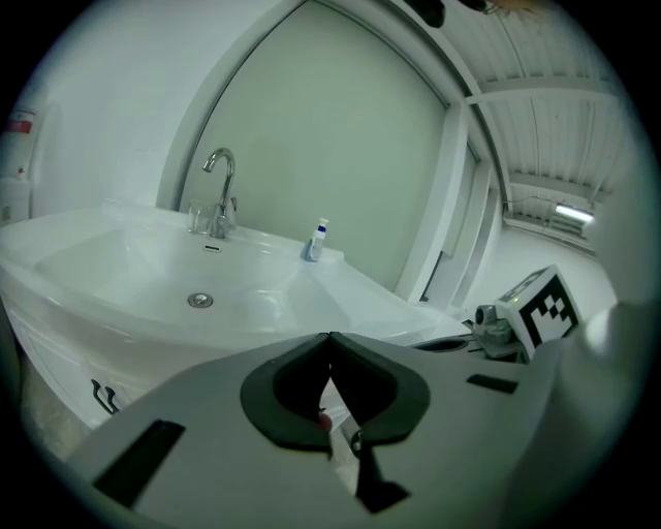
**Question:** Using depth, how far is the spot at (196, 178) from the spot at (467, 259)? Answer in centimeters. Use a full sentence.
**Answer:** The 3D distance between the spot at (196, 178) and the spot at (467, 259) comes to 251.9cm.

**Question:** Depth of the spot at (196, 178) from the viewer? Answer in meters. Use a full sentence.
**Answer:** The depth of the spot at (196, 178) is 0.484m.

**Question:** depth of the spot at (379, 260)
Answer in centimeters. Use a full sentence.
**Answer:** Along the camera's viewing axis, the spot at (379, 260) is 109.6cm out.

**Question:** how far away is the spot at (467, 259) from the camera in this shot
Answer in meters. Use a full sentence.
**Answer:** Measured from the camera, the spot at (467, 259) is 1.557m away.

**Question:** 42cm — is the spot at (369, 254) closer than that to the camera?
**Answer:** nope

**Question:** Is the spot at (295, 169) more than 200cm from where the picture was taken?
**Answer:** nope

